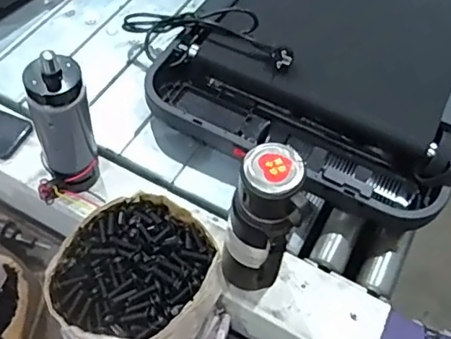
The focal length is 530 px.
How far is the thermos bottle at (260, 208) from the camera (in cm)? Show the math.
Edge pixels: (287, 145), (249, 292)
Real size ≈ 17.7 cm
Size in the image = √((287 − 249)² + (292 − 145)²) = 152 px
Distance = focal length × real size / size in the image = 530 × 17.7 / 152 = 61.7 cm
